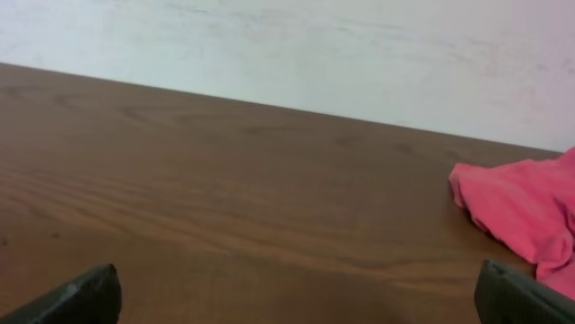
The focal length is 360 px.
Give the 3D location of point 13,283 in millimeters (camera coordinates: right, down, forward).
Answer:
(-208, 92, 278)

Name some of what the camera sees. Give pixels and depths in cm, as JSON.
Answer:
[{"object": "pale wall", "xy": [299, 27], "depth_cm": 52.0}]

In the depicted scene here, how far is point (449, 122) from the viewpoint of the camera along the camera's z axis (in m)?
0.542

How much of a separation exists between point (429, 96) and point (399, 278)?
0.313m

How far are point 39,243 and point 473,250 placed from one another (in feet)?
1.307

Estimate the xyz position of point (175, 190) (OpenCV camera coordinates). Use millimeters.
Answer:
(-119, 30, 389)

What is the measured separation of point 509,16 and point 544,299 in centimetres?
51.2

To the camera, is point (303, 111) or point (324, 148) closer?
point (324, 148)

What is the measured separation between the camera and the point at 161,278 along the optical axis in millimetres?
295

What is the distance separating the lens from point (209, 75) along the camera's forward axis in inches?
22.90

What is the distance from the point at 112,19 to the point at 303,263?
49.1 cm

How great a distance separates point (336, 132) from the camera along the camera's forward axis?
0.530 meters

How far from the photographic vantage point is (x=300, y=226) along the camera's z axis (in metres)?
0.361

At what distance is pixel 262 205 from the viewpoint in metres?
0.382

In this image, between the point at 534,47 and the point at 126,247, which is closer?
the point at 126,247

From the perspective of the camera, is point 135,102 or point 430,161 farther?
point 135,102

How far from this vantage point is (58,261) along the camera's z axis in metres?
0.299

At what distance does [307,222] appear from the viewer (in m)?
0.366
